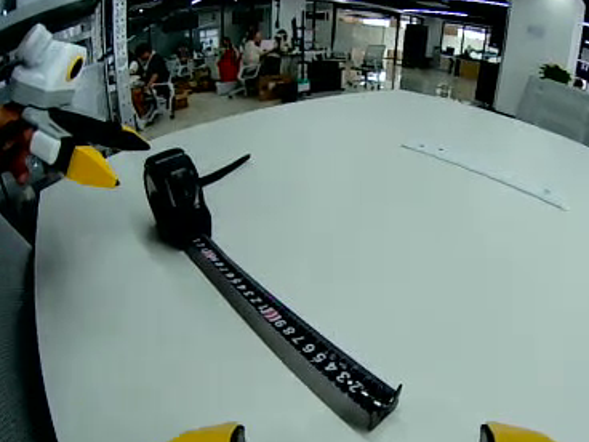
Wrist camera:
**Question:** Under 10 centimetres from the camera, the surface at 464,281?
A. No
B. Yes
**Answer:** A.

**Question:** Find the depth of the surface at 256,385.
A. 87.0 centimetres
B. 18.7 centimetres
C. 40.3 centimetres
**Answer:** B.

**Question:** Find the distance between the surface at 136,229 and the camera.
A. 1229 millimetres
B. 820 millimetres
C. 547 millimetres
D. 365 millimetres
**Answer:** D.

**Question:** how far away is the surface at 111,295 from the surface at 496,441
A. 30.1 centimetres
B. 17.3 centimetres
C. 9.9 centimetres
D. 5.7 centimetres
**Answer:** A.

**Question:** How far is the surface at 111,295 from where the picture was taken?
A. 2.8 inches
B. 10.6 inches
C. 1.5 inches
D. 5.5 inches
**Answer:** B.

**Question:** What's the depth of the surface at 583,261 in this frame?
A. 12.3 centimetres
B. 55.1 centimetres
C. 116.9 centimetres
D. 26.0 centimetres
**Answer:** D.

